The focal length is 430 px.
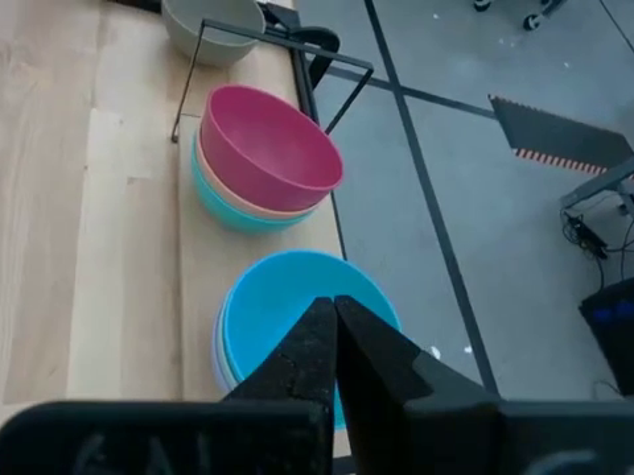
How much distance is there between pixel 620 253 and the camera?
242.0 centimetres

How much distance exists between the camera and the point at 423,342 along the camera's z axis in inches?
64.18

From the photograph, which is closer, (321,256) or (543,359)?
(321,256)

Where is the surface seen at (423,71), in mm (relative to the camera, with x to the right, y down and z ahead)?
(615, -968, 2547)

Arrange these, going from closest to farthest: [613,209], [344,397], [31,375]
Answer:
[344,397] < [31,375] < [613,209]

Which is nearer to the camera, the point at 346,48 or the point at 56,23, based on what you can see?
the point at 56,23

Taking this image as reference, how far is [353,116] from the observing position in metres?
2.073

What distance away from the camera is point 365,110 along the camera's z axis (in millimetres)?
2135

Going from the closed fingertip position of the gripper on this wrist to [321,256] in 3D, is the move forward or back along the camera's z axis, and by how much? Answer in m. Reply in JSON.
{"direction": "forward", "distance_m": 0.269}

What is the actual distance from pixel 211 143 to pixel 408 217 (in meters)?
1.624

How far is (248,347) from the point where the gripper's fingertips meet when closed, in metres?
0.280

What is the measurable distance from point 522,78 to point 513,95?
299 mm

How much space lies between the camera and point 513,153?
2551 mm

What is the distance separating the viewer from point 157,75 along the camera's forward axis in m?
0.582

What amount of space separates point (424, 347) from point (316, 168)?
52.32 inches

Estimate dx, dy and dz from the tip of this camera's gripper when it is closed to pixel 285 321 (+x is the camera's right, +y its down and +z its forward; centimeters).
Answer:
(-3.3, 5.9, 29.0)

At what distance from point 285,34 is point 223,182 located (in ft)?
1.469

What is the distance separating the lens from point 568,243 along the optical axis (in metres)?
2.366

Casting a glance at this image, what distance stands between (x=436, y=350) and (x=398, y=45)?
1.810 m

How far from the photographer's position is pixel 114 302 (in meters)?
0.422

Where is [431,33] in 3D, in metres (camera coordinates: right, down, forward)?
(0.727, -1.310, 2.801)

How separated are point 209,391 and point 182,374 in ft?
0.098

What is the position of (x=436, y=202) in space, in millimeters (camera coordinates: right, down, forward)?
(553, -163, 2041)

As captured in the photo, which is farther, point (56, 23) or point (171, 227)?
point (56, 23)

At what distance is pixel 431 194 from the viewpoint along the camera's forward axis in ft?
6.747

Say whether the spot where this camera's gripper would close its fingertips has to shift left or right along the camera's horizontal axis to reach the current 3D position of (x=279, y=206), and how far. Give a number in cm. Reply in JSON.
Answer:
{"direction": "left", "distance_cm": 3.8}

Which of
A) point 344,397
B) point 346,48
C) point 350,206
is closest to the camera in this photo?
point 344,397
